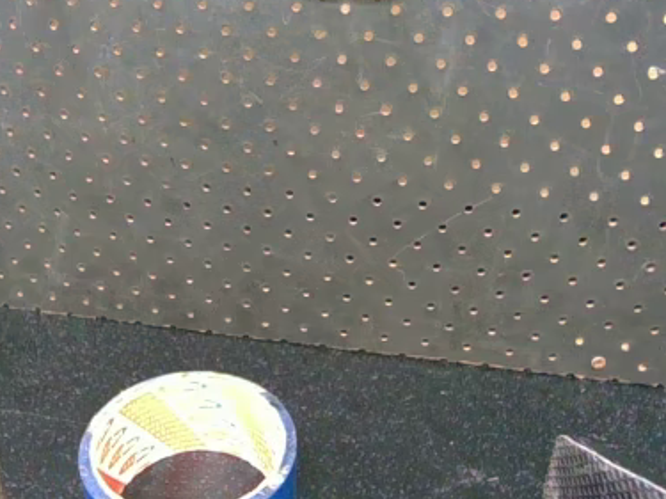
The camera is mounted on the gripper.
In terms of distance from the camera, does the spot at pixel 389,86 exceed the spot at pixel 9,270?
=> No.
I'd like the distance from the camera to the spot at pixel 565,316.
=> Close to 36.0cm.
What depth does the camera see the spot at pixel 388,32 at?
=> 30.8cm, roughly.
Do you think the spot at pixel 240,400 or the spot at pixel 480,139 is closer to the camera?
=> The spot at pixel 240,400 is in front.
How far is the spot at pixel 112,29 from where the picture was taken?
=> Estimated at 32.2cm.
